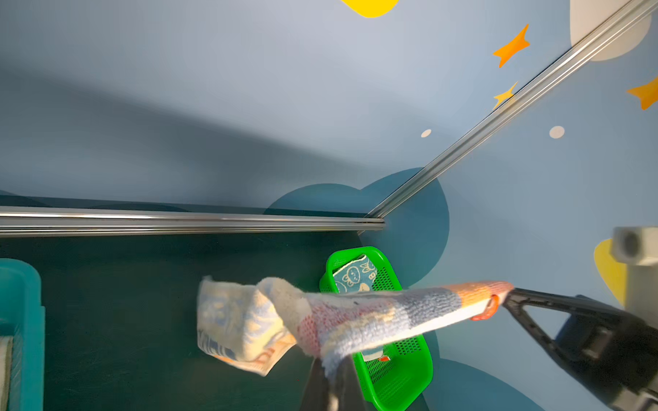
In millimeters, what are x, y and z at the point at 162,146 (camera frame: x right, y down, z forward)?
(-253, -84, 375)

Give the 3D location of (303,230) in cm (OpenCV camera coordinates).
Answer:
(-6.9, 6.5, 66.5)

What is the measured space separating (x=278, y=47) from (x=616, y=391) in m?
0.44

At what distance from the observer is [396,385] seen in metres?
0.59

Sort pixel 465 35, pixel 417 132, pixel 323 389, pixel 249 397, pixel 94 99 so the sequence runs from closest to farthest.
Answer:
pixel 323 389, pixel 94 99, pixel 465 35, pixel 249 397, pixel 417 132

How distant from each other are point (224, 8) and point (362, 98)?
0.23 m

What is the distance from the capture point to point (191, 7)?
0.24 m

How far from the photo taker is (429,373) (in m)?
0.59

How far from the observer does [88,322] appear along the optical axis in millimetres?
368

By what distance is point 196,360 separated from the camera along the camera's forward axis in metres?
0.42

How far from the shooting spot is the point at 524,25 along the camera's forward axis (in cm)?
39.0

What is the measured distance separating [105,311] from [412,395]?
628 mm

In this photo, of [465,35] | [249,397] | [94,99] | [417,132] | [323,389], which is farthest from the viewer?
[417,132]

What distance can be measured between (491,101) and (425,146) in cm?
15.4

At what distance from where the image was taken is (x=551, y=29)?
41.4 cm

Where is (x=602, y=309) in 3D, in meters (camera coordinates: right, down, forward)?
(0.233, 0.083, 0.203)

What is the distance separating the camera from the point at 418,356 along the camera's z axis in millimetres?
631

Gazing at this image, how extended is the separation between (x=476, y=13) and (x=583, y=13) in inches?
8.84

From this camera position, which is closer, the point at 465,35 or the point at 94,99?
the point at 94,99

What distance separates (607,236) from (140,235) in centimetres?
89.5

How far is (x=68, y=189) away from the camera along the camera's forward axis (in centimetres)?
38.4

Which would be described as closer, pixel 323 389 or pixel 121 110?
pixel 323 389
